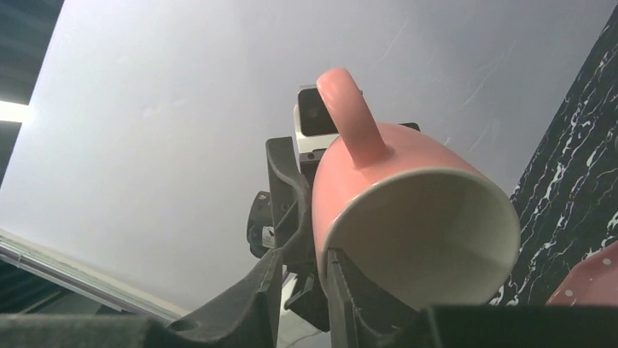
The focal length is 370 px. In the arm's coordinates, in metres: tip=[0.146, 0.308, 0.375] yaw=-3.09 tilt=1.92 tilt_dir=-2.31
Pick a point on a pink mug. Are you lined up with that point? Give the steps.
Pink mug: at (418, 217)
Spot straight below the gripper: below the image
Gap right in the image ≈ 0.039 m
Gap up in the image ≈ 0.035 m
Image right, in the arm's axes = (cos(yaw), sin(yaw)) = (cos(-3.09), sin(-3.09)) = (-0.999, -0.052)
Image up, in the arm's axes = (-sin(yaw), cos(yaw)) = (0.052, -0.999)
Move = gap right × image right + gap up × image up = 0.039 × (-0.999, -0.052) + 0.035 × (0.052, -0.999) = (-0.037, -0.037) m
New position = tip + move = (0.146, 0.308) + (-0.037, -0.037) = (0.109, 0.271) m
Distance to move = √((-0.037)² + (-0.037)²) = 0.052 m
Lined up (within 0.02 m)? 0.052 ≥ 0.02, so no
